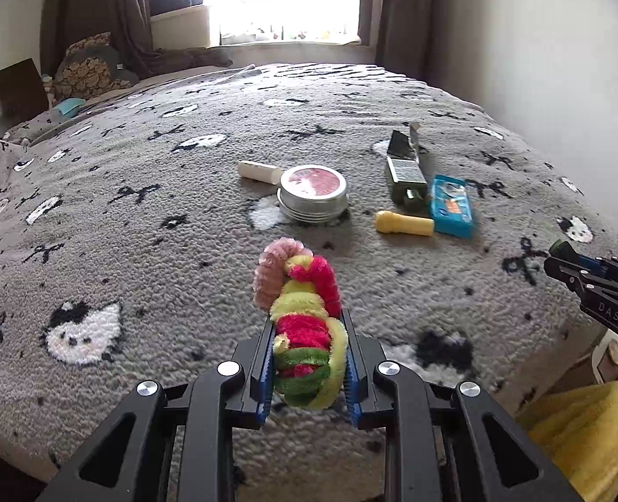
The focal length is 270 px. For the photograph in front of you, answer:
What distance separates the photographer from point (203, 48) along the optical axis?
1157mm

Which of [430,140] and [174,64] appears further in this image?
[174,64]

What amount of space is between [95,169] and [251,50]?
1.38 meters

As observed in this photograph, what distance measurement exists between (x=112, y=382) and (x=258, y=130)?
405 mm

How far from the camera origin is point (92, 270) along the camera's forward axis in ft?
0.66

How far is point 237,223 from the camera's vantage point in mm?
249

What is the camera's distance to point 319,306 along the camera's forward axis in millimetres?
105

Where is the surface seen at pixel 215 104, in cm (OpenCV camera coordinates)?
(-22.0, -34.5, 54.2)

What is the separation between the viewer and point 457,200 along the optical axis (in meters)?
0.26

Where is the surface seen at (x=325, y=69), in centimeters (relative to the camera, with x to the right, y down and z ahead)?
(7.2, -79.1, 98.7)

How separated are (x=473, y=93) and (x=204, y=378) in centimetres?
188.6

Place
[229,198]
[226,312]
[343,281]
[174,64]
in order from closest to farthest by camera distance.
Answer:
1. [226,312]
2. [343,281]
3. [229,198]
4. [174,64]

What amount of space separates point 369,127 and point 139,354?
45.7cm

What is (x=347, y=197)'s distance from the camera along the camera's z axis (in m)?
0.25

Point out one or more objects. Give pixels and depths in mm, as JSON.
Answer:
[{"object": "tin", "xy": [313, 192], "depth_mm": 242}]

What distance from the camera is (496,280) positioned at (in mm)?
198

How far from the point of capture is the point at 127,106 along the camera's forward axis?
667mm

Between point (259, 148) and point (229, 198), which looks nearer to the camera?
point (229, 198)
